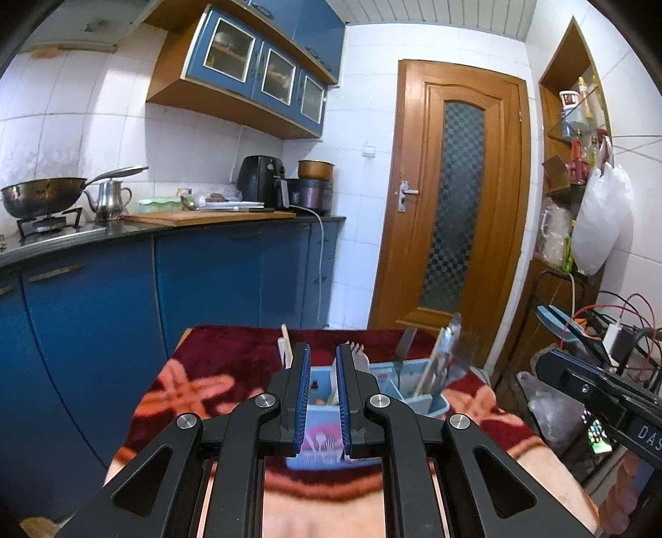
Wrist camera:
[request] Not the pixel distance, the real one: how far is the surface at (377, 162) from the surface at (458, 168)?
[reply] 0.50 metres
[request] Not the pixel distance, the real one: how far is the surface at (123, 170) from the surface at (496, 210)?
[reply] 1.71 metres
[request] Not the pixel distance, the real one: how far is the surface at (371, 96) from the surface at (397, 370)?
[reply] 1.70 metres
